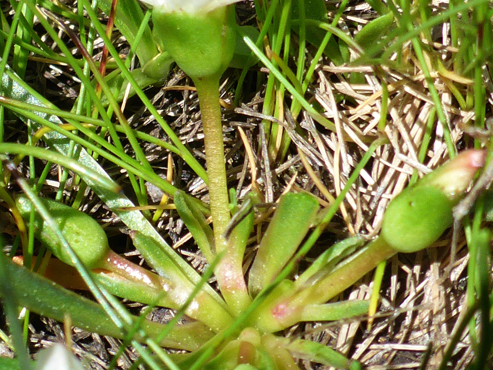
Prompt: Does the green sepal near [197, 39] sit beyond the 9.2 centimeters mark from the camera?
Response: No.

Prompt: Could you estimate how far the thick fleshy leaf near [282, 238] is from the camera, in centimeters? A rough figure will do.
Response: That's 8 centimeters.

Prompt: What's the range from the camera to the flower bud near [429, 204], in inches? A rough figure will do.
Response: Around 3 inches.

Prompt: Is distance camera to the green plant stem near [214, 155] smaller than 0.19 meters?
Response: Yes.

